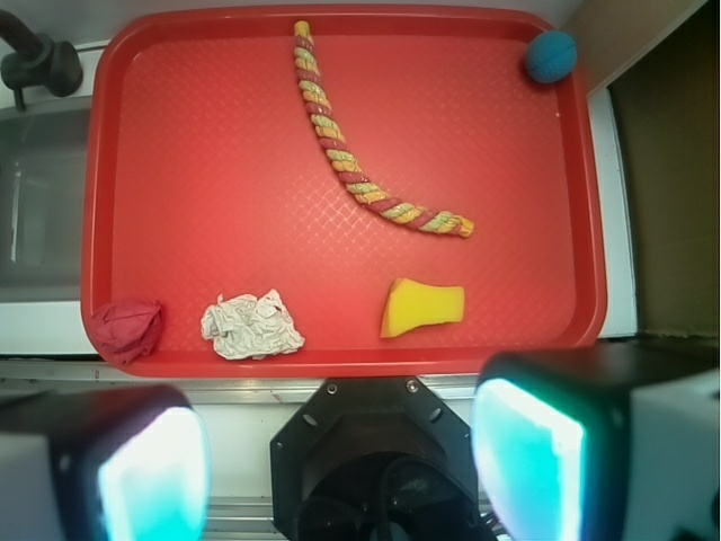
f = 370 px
[request] Locate a sponge with one point.
[reply] column 423, row 307
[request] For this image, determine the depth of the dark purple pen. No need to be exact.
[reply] I can't answer that: there isn't a dark purple pen in the photo.
[request] What's the distance to the surface at column 371, row 287 from the camera position? No need to be exact.
[reply] Its depth is about 28 centimeters.
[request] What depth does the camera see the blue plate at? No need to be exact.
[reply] I can't answer that: there isn't a blue plate in the photo.
